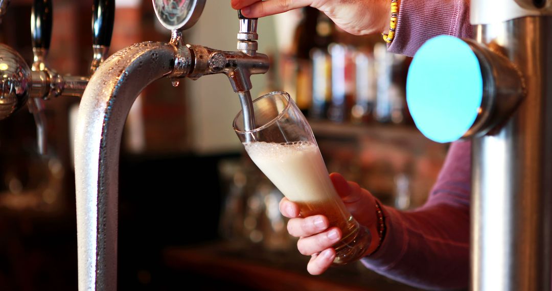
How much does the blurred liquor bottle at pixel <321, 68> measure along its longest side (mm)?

259 mm.

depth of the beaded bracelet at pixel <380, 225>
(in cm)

115.0 cm.

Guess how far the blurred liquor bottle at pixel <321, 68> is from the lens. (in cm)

236.1 cm.

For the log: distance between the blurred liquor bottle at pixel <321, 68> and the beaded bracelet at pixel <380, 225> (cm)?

124.4 cm.

